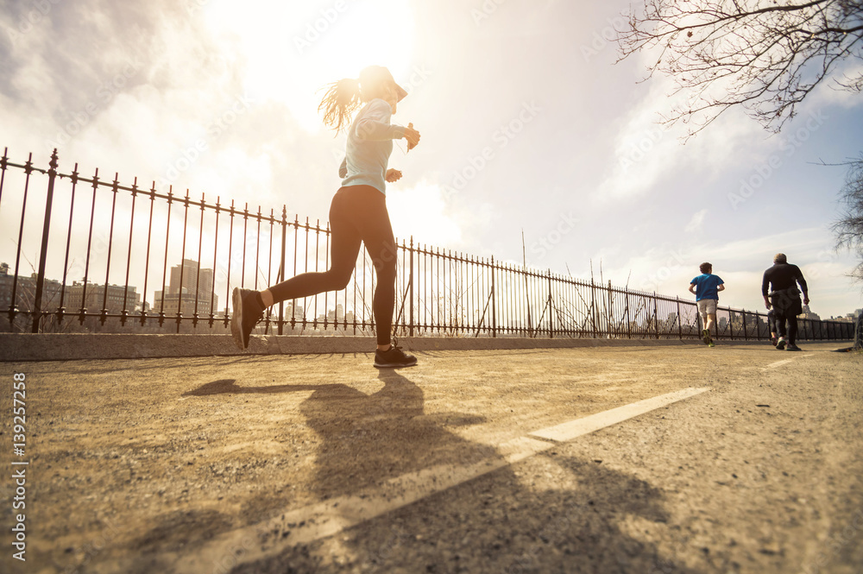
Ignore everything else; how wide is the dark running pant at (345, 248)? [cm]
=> 41.4 cm
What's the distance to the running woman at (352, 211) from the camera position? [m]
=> 3.009 m
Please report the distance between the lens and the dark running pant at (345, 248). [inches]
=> 119.7 in
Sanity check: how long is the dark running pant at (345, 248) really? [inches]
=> 39.3 in
